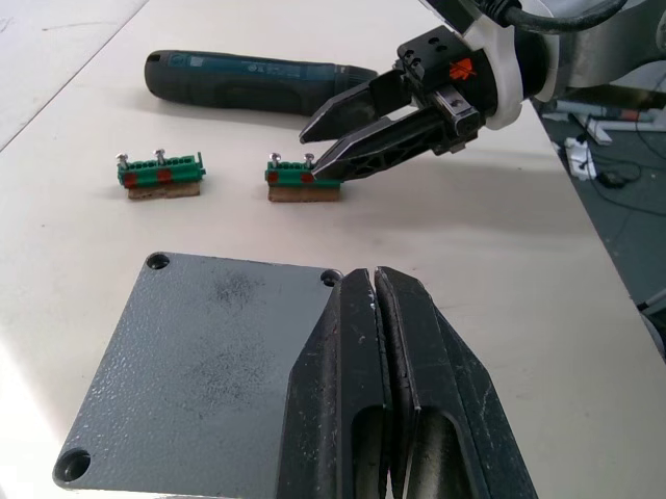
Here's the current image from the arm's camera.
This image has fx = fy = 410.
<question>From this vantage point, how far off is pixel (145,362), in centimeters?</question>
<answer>12.2 centimeters</answer>
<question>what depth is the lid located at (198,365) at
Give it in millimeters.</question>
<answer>123 millimeters</answer>
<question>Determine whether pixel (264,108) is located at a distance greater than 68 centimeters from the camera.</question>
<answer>Nope</answer>
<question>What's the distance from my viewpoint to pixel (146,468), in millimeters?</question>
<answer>104 millimeters</answer>
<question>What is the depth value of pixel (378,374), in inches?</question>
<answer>2.4 inches</answer>
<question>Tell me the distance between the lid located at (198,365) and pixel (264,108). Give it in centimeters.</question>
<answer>23.8 centimeters</answer>
